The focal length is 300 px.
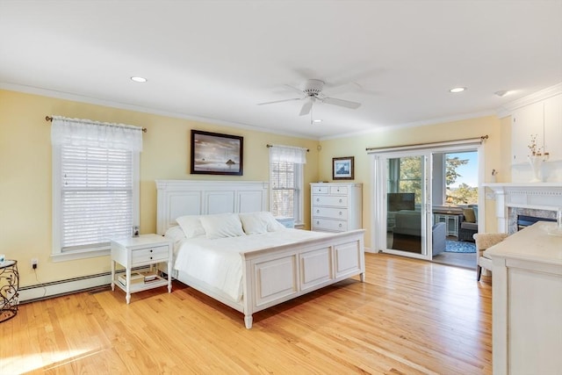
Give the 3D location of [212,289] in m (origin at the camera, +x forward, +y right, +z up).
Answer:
(3.26, -0.75, -1.12)

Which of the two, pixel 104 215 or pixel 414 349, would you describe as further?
pixel 104 215

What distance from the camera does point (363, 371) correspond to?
6.99ft

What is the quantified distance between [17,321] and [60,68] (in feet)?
8.21

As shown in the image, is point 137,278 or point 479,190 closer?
point 137,278

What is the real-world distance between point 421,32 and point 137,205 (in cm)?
388

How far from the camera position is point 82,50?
244 cm

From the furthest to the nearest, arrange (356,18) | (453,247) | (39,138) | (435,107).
(453,247) > (435,107) > (39,138) > (356,18)

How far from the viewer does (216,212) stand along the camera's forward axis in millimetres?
4836

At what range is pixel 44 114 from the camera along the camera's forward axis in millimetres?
3465

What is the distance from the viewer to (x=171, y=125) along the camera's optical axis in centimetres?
450

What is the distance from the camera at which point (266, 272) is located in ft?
9.75

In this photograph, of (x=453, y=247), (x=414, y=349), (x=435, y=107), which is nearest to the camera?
(x=414, y=349)

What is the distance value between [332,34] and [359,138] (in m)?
4.07

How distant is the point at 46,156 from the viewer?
137 inches

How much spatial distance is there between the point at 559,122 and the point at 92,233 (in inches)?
230

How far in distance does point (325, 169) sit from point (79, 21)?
5282 mm

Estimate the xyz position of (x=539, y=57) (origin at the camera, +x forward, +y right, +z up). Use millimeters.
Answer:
(2564, 2242, 1127)

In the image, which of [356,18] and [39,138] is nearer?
[356,18]

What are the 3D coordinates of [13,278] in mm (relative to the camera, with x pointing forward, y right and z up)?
(3271, -2957, -1010)

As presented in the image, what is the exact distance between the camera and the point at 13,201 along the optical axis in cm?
328

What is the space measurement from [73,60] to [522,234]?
380 cm

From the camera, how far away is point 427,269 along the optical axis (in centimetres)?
473
